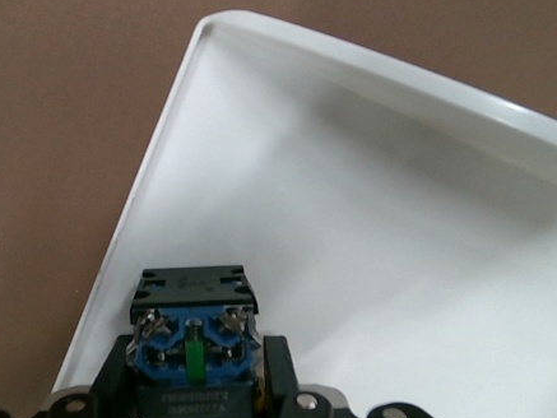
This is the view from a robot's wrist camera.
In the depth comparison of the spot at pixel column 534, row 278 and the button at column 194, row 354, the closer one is the button at column 194, row 354.
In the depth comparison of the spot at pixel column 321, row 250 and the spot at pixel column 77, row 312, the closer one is the spot at pixel column 321, row 250.
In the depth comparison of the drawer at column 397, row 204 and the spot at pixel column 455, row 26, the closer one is the drawer at column 397, row 204.
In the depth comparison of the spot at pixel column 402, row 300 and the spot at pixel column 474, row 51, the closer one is the spot at pixel column 402, row 300.
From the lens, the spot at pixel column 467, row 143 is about 16.3 centimeters away.
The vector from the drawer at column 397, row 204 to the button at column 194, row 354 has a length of 8.5 centimeters.
